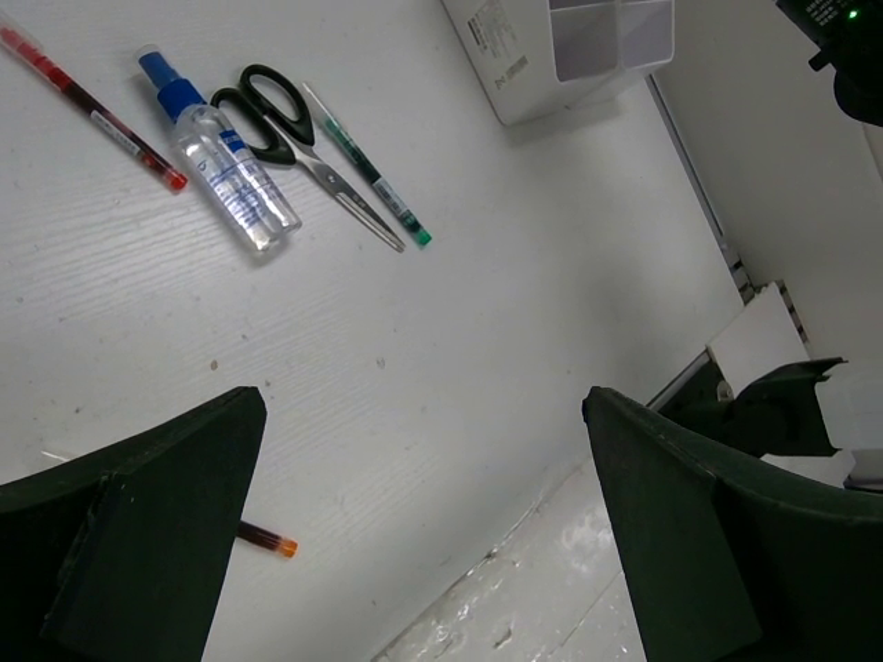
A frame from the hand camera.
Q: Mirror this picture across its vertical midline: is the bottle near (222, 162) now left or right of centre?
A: right
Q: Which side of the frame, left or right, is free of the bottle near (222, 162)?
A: right
